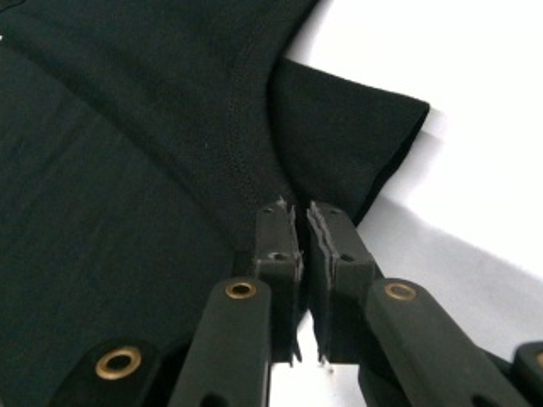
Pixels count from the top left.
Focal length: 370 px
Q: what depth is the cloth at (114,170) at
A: 0.193m
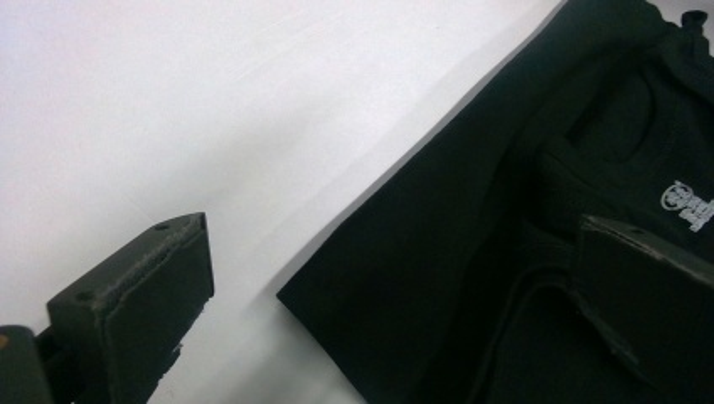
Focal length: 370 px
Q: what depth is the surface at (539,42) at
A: 0.238m
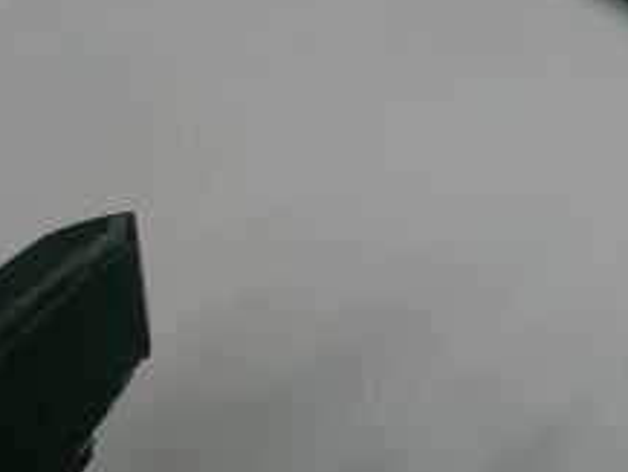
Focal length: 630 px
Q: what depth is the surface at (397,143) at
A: 0.242m
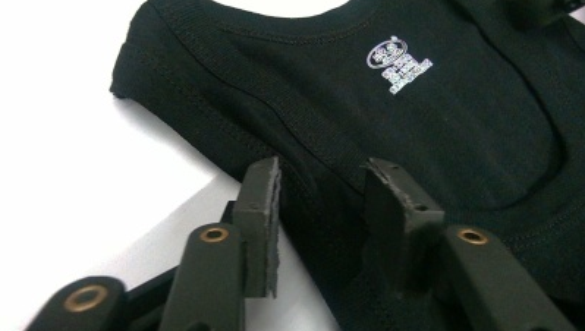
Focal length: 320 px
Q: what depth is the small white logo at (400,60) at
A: 0.145m
